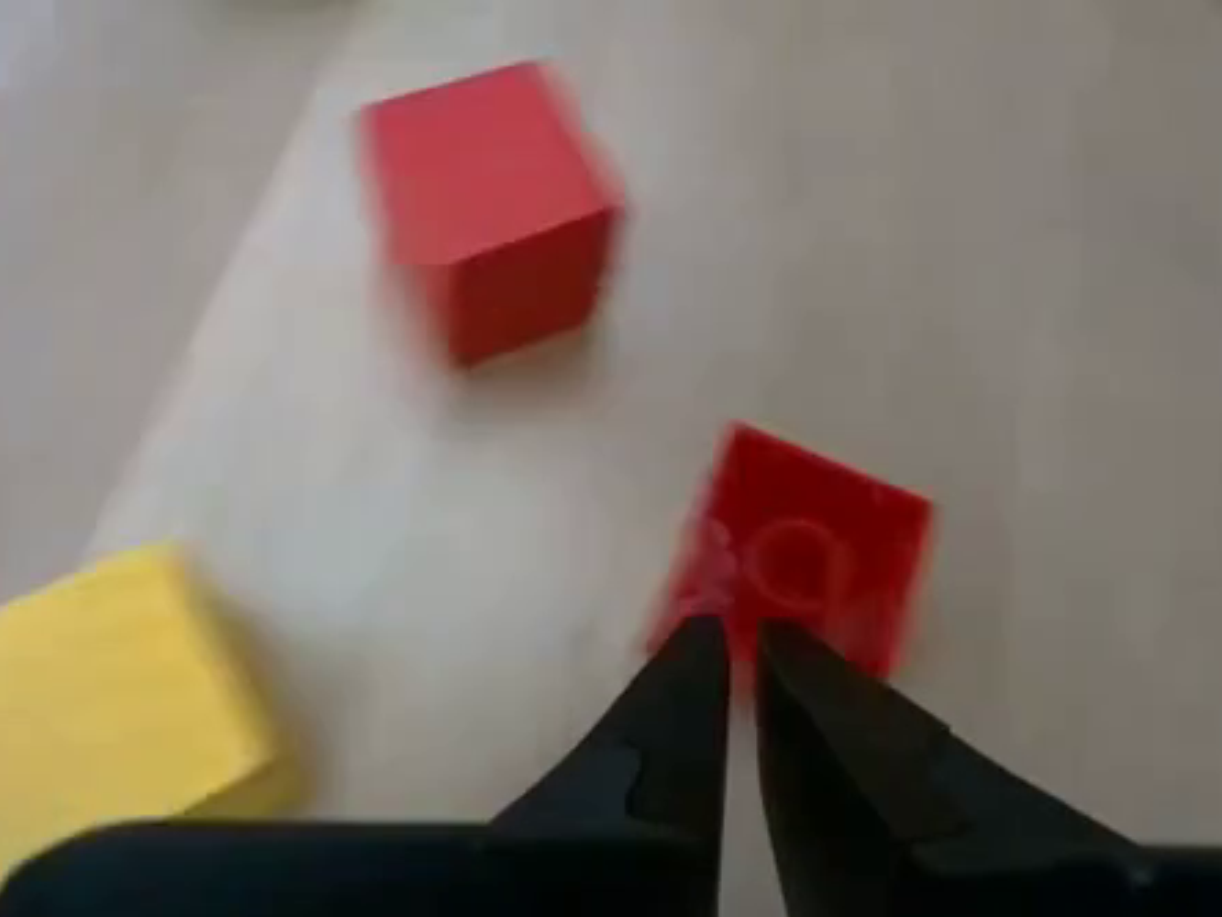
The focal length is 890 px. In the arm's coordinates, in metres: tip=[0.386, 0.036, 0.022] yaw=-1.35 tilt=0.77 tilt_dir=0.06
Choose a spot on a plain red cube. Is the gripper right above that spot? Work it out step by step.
Plain red cube: pixel (494, 188)
Going straight down, the gripper lands at: (672, 702)
Error right in the picture ≈ -0.031 m
Error up in the picture ≈ 0.065 m
Picture right, in the arm's axes = (cos(yaw), sin(yaw)) = (cos(-1.35), sin(-1.35)) = (0.219, -0.976)
Picture up, in the arm's axes = (-sin(yaw), cos(yaw)) = (0.976, 0.219)
Move = error right · picture right + error up · picture up = -0.031 · (0.219, -0.976) + 0.065 · (0.976, 0.219) = (0.057, 0.044) m
Goal = tip + move = (0.386, 0.036) + (0.057, 0.044) = (0.443, 0.080) m
Distance to move = √(0.057² + 0.044²) = 0.072 m
Lined up (within 0.02 m)? 0.072 ≥ 0.02, so no
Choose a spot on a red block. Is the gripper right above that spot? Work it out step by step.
Red block: pixel (805, 535)
Going straight down, the gripper lands at: (672, 702)
Error right in the picture ≈ 0.015 m
Error up in the picture ≈ 0.019 m
Picture right, in the arm's axes = (cos(yaw), sin(yaw)) = (cos(-1.35), sin(-1.35)) = (0.219, -0.976)
Picture up, in the arm's axes = (-sin(yaw), cos(yaw)) = (0.976, 0.219)
Move = error right · picture right + error up · picture up = 0.015 · (0.219, -0.976) + 0.019 · (0.976, 0.219) = (0.022, -0.010) m
Goal = tip + move = (0.386, 0.036) + (0.022, -0.010) = (0.408, 0.026) m
Distance to move = √(0.022² + (-0.010)²) = 0.024 m
Lined up (within 0.02 m)? 0.024 ≥ 0.02, so no
